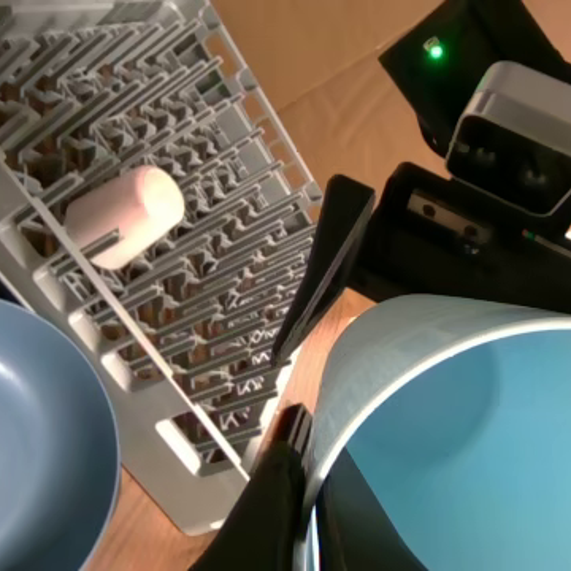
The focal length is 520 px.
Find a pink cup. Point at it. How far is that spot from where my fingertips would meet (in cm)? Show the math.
Where the fingertips would meet: pixel (295, 468), depth ≈ 9.5 cm
Pink cup: pixel (127, 214), depth ≈ 42.6 cm
Ahead = object depth − fingertip depth = 42.6 − 9.5 = 33.1 cm
Right of the fingertips ≈ -14.2 cm
Down from the fingertips ≈ -9.3 cm
Straight-line distance = √(ahead² + right² + down²) = √(33.1² + (-14.2)² + (-9.3)²) = 37.2 cm
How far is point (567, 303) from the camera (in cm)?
20.4
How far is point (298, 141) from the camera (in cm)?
87.9
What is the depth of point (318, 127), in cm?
85.9
